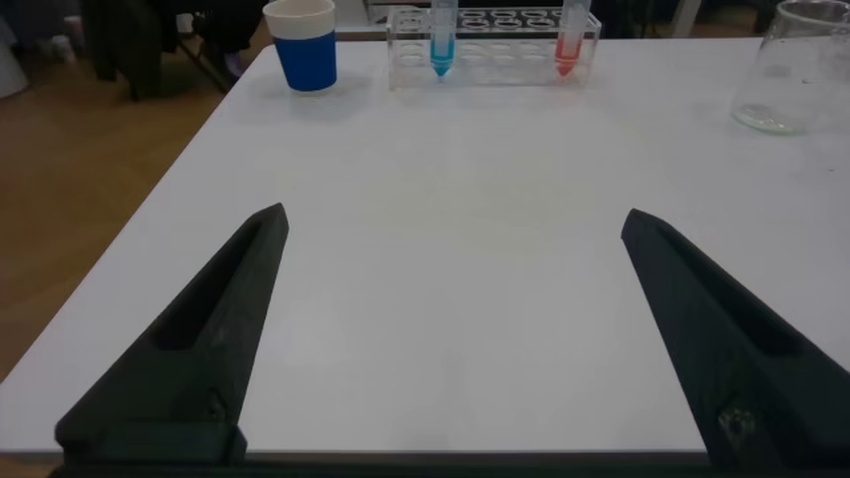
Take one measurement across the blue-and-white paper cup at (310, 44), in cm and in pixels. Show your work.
Physical size ~ 6.1 cm
Endpoints: (276, 46), (333, 44)
Size in pixels = sqrt((333 - 276)**2 + (46 - 44)**2) = 57 px
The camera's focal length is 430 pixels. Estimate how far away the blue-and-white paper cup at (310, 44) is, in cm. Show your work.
Depth = focal length * physical size / size in pixels = 430 * 6.1 / 57 = 46.0 cm
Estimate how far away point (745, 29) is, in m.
2.755
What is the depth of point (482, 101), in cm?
48.9
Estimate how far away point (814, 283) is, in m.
0.286
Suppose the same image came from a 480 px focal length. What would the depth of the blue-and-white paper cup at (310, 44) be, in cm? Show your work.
Depth = focal length * physical size / size in pixels = 480 * 6.1 / 57 = 51.4 cm
